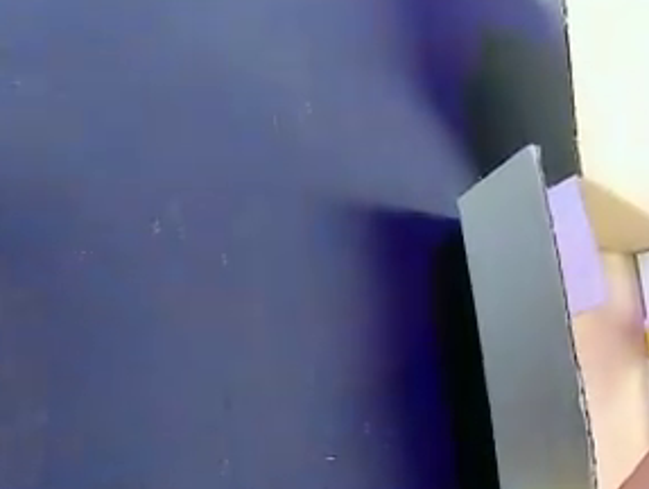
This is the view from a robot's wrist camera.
distance from camera to the point at 421,159 in centimetres? Round it. Leave out the unit. 15
I need to know which of the point at 44,381 and the point at 430,245 is farther from the camera. point at 430,245
Which one is deeper in the image, the point at 202,444 or the point at 369,121? point at 369,121
what is distance of the point at 523,107 to the camera
Report lengths in centimetres. Round it. Leave out the unit. 21
i need the depth for the point at 636,449
Report lengths in centimetres. Round it. Leave out the unit. 22
